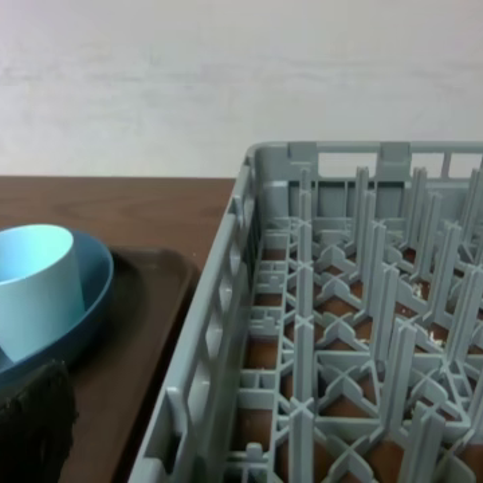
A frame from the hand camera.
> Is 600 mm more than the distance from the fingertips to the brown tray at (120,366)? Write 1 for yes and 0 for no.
1
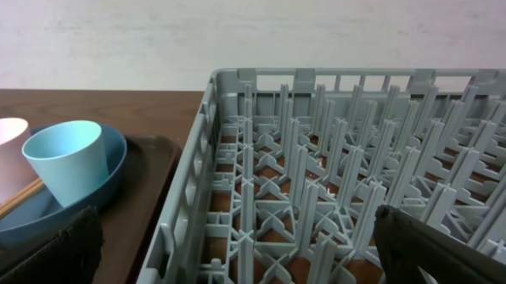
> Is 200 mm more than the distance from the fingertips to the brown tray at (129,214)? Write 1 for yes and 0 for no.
0
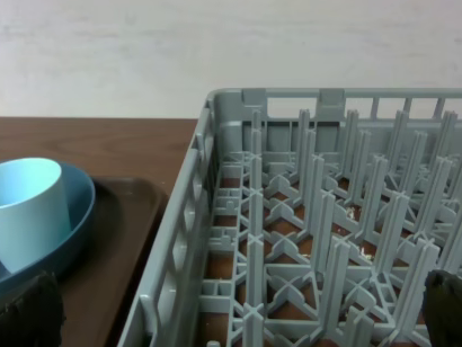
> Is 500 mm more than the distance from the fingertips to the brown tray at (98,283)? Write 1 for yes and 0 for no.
1
